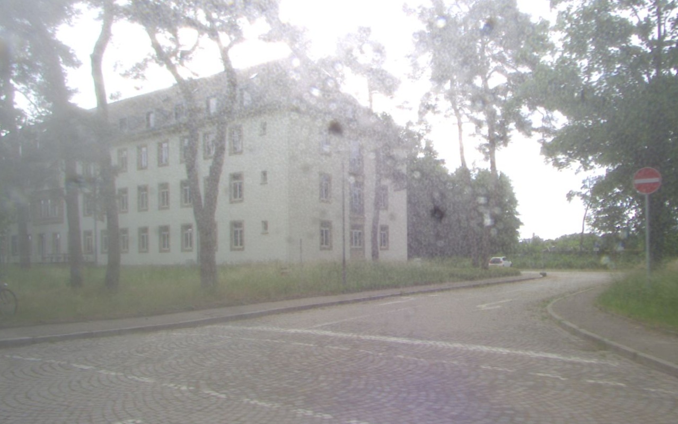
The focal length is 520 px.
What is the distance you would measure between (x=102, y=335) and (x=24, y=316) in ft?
8.55

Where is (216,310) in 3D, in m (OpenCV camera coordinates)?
(-3.37, 2.64, 14.62)

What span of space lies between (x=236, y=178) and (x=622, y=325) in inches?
1380

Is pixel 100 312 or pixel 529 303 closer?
pixel 100 312

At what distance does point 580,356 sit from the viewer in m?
7.74

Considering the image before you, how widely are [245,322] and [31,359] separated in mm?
5318

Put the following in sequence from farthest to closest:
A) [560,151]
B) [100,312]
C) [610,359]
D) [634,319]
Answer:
[560,151]
[100,312]
[634,319]
[610,359]

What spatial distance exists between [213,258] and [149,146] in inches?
1312

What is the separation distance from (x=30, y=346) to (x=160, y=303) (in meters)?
5.08

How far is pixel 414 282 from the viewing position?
2489cm

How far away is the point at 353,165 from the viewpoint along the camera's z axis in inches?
1744

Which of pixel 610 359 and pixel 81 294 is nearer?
pixel 610 359

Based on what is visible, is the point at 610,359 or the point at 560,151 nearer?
the point at 610,359

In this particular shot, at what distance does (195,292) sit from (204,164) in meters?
28.6

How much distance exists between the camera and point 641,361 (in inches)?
283

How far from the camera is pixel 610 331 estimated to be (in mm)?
9496

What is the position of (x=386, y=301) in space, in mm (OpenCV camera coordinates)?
(1634, 2979, 17738)

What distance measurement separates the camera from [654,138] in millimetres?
15779

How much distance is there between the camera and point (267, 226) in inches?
1567

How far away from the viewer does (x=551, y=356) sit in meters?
7.71

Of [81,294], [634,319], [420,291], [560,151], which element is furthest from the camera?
[420,291]

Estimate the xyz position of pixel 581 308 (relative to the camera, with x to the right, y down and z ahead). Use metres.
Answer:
(6.69, 2.55, 13.62)

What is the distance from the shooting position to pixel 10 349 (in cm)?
951
